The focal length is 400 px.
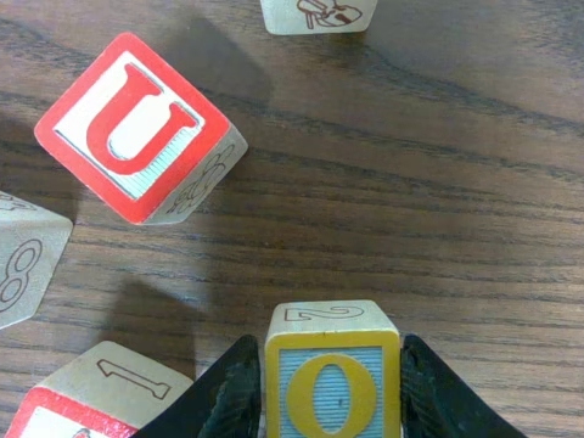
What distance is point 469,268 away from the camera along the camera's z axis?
0.113 meters

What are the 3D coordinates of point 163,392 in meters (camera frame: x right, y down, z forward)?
(-0.032, 0.043, 0.101)

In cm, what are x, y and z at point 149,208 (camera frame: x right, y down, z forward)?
(-2.9, -0.2, 8.5)

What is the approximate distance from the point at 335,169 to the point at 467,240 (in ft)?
0.146

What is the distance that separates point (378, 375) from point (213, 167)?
0.199ft

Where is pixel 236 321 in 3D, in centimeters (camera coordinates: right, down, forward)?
(-1.6, 2.9, 11.5)

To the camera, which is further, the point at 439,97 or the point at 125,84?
the point at 439,97

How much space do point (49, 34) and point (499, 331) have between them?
0.509 ft

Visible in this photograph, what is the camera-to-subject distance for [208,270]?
0.115m

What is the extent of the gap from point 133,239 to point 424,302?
86mm

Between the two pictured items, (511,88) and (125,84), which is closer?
(125,84)

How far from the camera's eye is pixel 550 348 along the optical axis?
0.113 meters

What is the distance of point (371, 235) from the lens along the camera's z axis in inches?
4.48

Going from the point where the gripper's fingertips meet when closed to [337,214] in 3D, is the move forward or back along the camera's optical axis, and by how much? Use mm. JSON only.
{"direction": "forward", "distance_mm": 19}

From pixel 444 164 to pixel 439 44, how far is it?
1.40 inches

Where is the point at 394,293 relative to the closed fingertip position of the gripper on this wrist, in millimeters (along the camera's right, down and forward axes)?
(23, -12, 19)

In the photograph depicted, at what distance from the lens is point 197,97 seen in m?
0.084

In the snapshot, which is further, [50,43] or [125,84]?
[50,43]

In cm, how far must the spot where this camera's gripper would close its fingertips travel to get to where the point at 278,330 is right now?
1.6

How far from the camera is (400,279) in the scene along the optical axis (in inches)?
4.47

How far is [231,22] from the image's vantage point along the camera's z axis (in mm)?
114

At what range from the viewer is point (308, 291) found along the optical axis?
0.114 meters

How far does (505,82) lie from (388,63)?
0.036 meters

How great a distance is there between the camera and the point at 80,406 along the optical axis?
0.085 m

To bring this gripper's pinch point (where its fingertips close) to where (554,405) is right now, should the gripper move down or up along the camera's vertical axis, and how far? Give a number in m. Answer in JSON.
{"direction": "down", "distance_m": 0.023}
